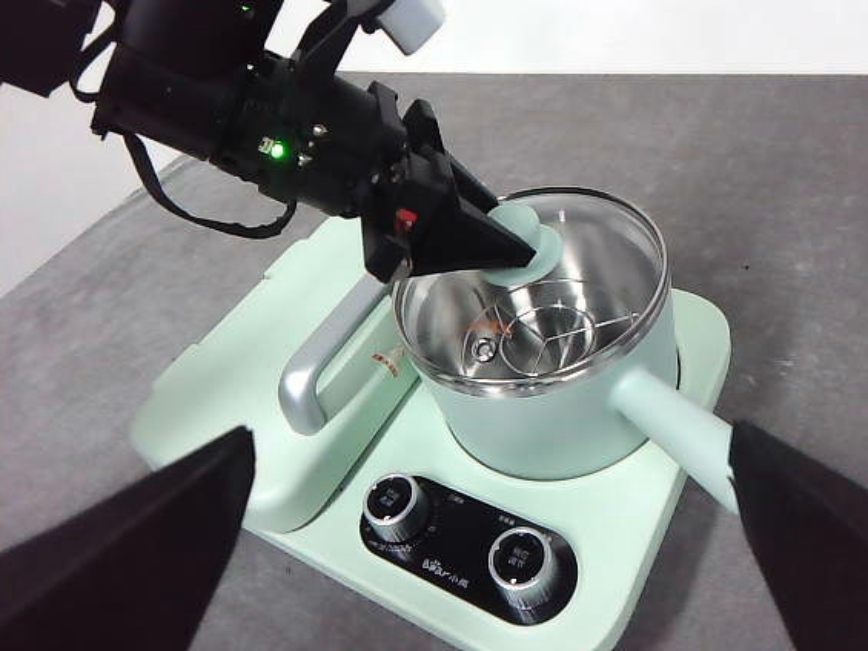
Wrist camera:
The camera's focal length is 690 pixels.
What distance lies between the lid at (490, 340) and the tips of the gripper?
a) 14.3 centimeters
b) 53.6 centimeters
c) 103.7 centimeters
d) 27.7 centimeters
d

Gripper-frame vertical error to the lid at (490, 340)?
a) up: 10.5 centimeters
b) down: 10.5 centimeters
b

